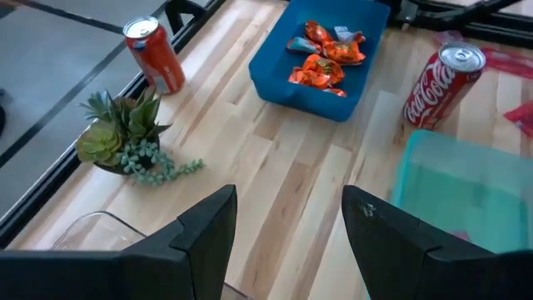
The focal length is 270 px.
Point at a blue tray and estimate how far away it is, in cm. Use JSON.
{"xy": [361, 15], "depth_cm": 53.0}
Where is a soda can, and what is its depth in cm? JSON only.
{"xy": [145, 33], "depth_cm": 41.0}
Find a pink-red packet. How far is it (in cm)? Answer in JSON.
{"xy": [519, 116], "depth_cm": 43.5}
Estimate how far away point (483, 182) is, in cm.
38.1
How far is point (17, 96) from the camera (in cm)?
173.5
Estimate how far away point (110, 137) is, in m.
0.369
